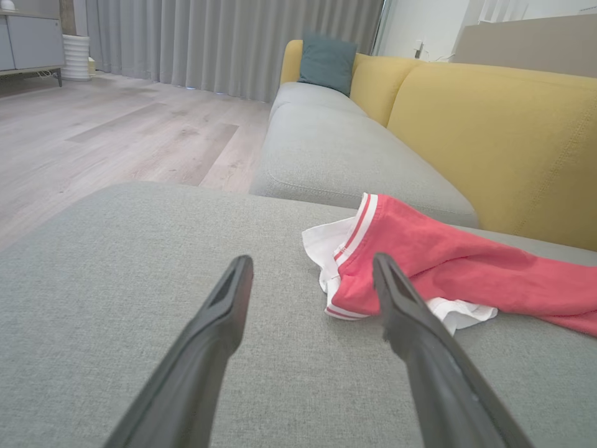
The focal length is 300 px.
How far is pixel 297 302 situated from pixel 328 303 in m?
0.03

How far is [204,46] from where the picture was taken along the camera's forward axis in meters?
3.36

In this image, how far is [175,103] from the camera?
2693 mm

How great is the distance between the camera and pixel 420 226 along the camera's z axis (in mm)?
301

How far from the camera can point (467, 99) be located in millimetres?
939

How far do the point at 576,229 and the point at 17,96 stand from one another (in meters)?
2.99

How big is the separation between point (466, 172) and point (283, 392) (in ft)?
2.87

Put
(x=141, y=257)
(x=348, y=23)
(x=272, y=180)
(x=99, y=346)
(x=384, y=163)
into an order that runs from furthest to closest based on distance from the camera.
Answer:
(x=348, y=23)
(x=384, y=163)
(x=272, y=180)
(x=141, y=257)
(x=99, y=346)

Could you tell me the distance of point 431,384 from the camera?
6.1 cm

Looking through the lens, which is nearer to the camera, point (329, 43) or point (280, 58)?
point (329, 43)

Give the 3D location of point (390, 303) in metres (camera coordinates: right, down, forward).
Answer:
(0.026, 0.022, 0.082)

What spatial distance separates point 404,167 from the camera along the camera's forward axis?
835 mm

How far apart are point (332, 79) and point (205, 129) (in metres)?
1.19

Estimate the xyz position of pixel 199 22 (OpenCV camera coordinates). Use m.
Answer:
(-1.030, -2.112, 3.257)

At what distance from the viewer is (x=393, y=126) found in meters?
1.52

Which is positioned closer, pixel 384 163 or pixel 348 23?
pixel 384 163

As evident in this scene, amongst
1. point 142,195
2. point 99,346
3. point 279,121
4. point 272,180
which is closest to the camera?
point 99,346

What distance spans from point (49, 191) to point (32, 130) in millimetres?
766

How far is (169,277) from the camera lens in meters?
0.29

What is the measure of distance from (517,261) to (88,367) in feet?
1.51

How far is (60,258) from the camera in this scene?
11.77 inches

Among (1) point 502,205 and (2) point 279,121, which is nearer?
(1) point 502,205

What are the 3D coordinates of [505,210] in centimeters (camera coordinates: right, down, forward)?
(50.0, -3.3, 70.6)
